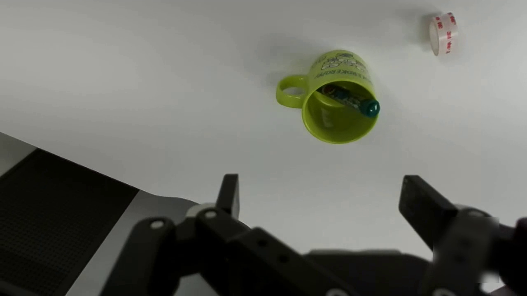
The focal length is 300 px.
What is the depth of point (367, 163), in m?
0.50
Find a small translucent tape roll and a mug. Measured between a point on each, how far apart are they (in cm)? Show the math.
Small translucent tape roll: pixel (447, 35), depth ≈ 32.5 cm
Mug: pixel (341, 69), depth ≈ 33.6 cm
Difference in the image plane ≈ 11.6 cm
Depth difference = 33.6 - 32.5 = 1.1 cm
Straight-line distance = √(difference in the image plane² + depth difference²) = √(11.6² + 1.1²) = 11.7 cm
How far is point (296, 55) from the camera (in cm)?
40.7
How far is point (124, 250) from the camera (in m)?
0.10
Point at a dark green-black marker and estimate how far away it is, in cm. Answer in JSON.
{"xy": [348, 100], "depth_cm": 34.3}
